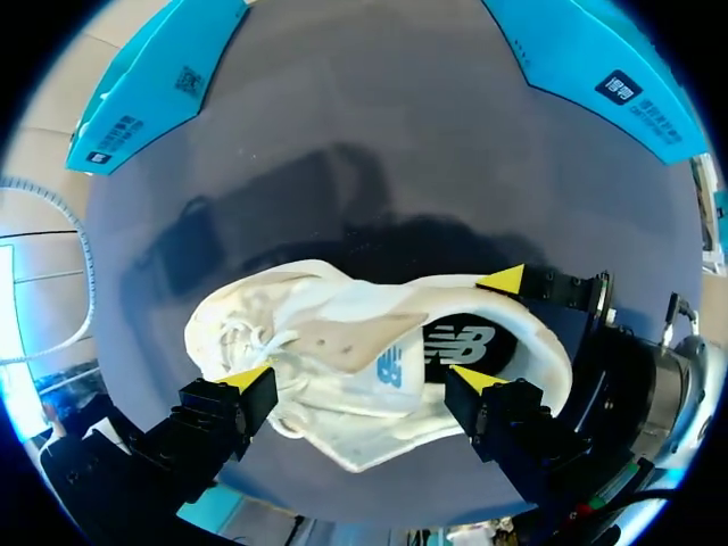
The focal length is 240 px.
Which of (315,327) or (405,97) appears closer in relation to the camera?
(315,327)

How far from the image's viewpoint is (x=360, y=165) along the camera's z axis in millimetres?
190

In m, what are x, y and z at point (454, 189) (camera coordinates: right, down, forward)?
(0.077, -0.074, 0.180)

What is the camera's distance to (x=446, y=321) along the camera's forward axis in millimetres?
154

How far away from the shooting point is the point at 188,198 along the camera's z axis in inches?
8.75

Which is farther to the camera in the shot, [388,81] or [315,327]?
[388,81]

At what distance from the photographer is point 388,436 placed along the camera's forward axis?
112mm

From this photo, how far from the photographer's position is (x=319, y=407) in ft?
0.402

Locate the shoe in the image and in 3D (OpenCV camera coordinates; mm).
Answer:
[342, 353], at (-8, 32, 99)

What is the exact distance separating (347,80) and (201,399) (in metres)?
0.273

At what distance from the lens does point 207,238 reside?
8.72 inches

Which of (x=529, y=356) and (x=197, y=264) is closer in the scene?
(x=529, y=356)

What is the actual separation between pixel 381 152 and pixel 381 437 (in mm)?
208

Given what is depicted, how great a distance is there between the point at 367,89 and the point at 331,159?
8.6 centimetres

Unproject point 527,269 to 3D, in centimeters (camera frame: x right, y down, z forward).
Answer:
(10.6, -0.6, 12.8)

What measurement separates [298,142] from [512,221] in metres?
0.206

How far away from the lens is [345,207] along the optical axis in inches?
7.69

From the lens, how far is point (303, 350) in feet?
0.351
